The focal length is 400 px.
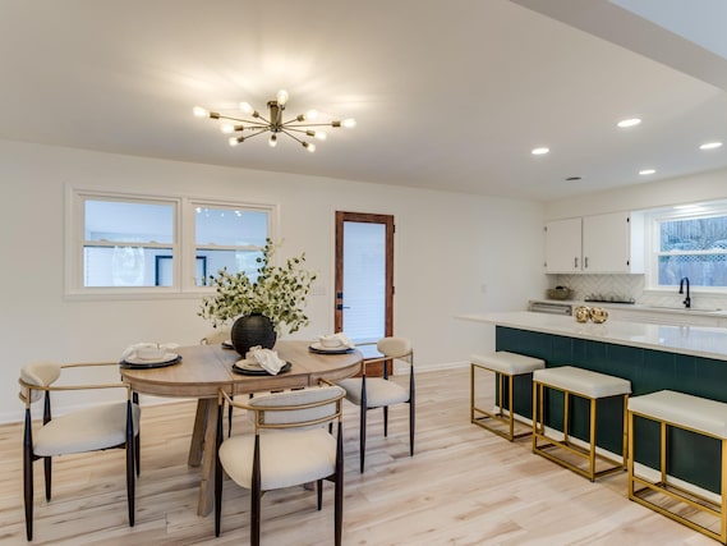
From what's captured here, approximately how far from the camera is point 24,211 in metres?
3.50

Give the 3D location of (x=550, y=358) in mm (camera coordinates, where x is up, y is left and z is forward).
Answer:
(-721, -1565, 3483)

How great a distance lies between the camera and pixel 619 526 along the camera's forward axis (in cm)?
222

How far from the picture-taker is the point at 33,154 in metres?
3.52

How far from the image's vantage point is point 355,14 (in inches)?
70.1

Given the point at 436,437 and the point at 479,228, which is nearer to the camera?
the point at 436,437

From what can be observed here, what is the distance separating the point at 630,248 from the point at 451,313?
2405 mm

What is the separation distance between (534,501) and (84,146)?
4484 millimetres

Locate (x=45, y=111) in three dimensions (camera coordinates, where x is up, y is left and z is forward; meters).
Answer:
(1.15, 2.28, 2.79)

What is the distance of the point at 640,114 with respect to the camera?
297 cm

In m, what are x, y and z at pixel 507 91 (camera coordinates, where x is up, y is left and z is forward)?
(1.14, -0.90, 2.58)

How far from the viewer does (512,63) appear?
2.23 metres

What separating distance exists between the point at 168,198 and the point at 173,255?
0.58 meters

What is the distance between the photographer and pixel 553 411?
338 cm

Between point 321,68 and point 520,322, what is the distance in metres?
2.46

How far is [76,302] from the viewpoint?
146 inches

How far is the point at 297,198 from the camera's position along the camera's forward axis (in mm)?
4689

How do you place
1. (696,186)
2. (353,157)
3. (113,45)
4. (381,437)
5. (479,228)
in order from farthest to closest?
(479,228) → (696,186) → (353,157) → (381,437) → (113,45)

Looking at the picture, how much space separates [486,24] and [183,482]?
3.10 m

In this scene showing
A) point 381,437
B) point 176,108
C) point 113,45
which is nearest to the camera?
point 113,45

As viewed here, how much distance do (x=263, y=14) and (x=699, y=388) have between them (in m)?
3.16

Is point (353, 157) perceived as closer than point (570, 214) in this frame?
Yes

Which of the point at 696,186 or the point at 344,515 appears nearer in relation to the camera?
the point at 344,515
